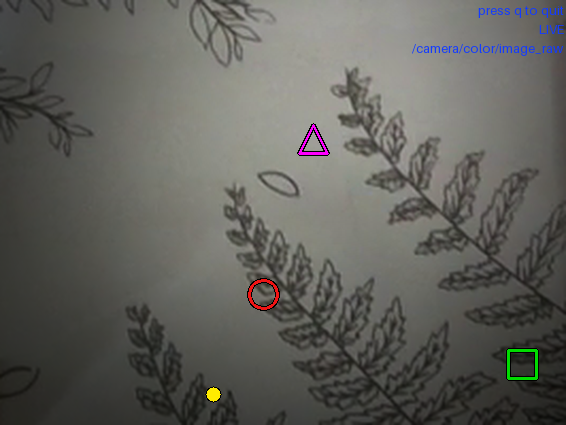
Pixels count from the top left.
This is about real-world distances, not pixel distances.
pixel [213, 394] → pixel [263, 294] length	1.3 centimeters
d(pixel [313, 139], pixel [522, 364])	3.7 centimeters
